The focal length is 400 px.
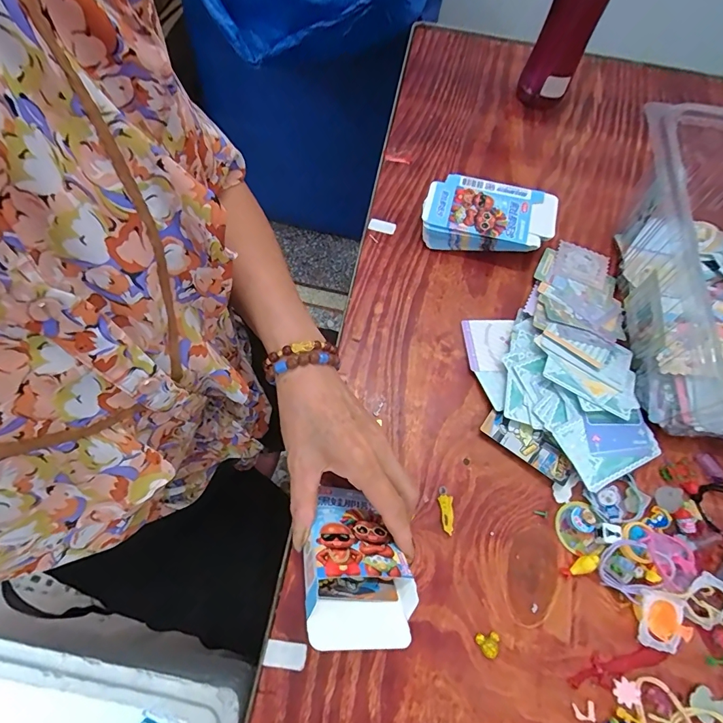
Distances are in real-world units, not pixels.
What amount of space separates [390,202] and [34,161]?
40.7 cm

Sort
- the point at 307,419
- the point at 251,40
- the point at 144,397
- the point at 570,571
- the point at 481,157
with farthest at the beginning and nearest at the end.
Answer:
the point at 251,40 > the point at 481,157 > the point at 570,571 > the point at 307,419 > the point at 144,397

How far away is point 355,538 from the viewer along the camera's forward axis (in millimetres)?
287

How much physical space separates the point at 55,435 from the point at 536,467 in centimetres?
36.5

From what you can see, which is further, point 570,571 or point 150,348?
point 570,571

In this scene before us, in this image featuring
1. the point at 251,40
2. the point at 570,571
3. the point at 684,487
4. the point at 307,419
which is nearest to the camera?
the point at 307,419

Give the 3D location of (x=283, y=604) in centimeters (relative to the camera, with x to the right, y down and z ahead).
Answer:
(-6.3, 19.6, 32.7)

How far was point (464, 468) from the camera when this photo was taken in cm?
38.0

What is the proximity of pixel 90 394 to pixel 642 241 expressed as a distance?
534 mm

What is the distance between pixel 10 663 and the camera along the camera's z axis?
366 mm

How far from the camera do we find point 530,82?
589mm

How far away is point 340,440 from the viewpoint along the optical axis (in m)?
0.280

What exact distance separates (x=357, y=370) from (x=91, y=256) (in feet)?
0.860

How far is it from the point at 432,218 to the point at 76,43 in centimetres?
35.4

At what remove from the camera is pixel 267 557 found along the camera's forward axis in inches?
19.12

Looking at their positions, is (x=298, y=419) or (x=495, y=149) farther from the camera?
(x=495, y=149)

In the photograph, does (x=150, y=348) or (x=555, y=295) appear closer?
(x=150, y=348)

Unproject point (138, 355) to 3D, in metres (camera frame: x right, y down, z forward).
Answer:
(-0.129, -0.003, 0.233)

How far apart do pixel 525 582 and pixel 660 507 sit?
0.147 meters

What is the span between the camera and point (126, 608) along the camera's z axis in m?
0.422

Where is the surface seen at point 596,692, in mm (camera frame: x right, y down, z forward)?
(181, 255, 312)

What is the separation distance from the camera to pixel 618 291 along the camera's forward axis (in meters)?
0.468

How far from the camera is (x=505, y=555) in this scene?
0.352 m
